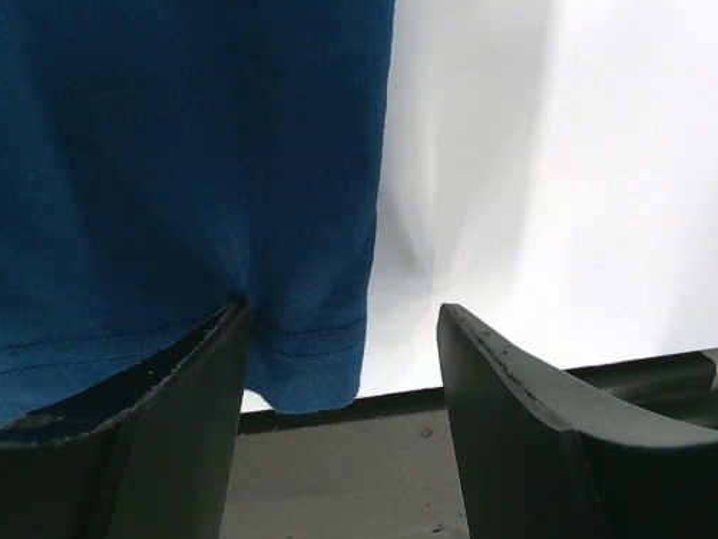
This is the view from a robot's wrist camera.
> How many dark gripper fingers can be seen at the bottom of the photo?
Two fingers
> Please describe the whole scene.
A dark blue piece of fabric with a stitched hem lies on a plain white surface. Two dark gripper fingers reach in from the bottom, one of them over the fabric. Beyond the edge of the white surface there is a greyish-brown area.
> In this picture, how far from the camera is the spot at pixel <219, 26>? Answer in mm. Answer in JSON.
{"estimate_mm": 113}
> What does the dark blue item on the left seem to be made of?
It seems to be made of soft woven or knitted fabric.
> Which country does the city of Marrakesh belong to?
Marrakesh is in Morocco.
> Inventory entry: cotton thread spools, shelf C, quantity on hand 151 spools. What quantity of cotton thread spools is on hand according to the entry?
151 spools
